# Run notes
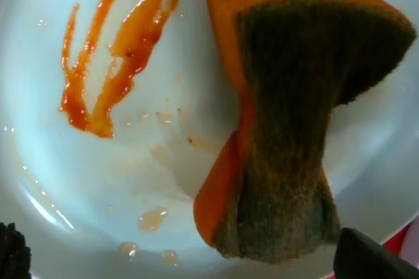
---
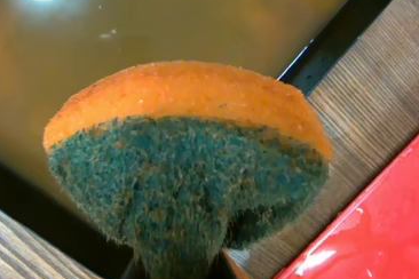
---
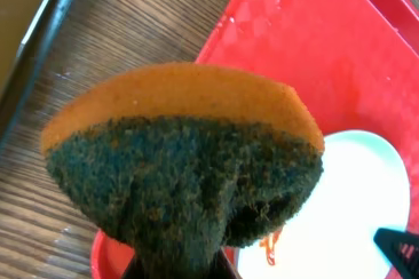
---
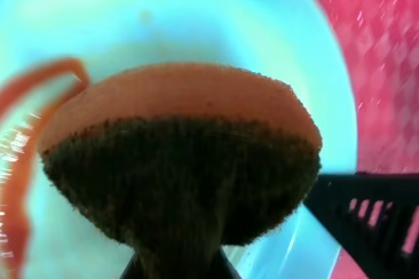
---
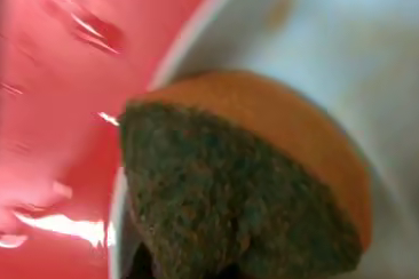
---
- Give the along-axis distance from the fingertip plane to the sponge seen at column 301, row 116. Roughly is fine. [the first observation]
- 1 inch
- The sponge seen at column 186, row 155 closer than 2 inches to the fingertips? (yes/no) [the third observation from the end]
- Yes
